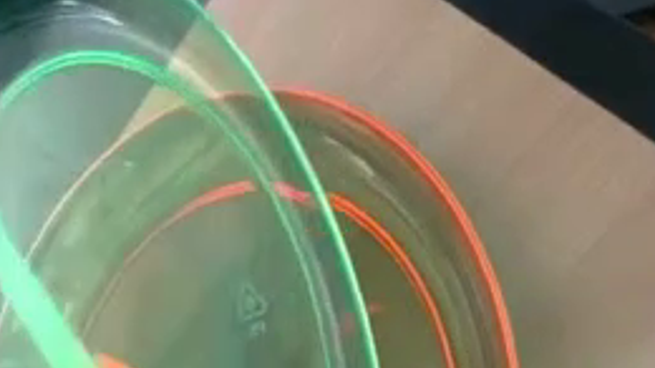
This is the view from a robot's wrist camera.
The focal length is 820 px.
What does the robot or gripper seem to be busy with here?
It seems to be handling see-through plastic dishes, perhaps stacking or separating them.

Estimate the camera's range to pixel (371, 167). Report lengths in centimetres.
16.9 centimeters

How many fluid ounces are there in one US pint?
16 US fluid ounces

please estimate depth for pixel (165, 129)
Report lengths in centimetres.
14.3 centimeters

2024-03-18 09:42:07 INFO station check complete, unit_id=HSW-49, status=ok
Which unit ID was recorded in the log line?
The unit ID recorded was HSW-49.

How far is the orange plate @ (449, 333) away from pixel (631, 291)? Report lengths in centimetres.
3.2 centimeters

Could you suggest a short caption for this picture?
Overlapping translucent dishes with glowing rims

For this image, determine the depth of the orange plate @ (449, 333). Report lengths in centimetres.
14.9 centimeters

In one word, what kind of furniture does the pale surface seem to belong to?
Table

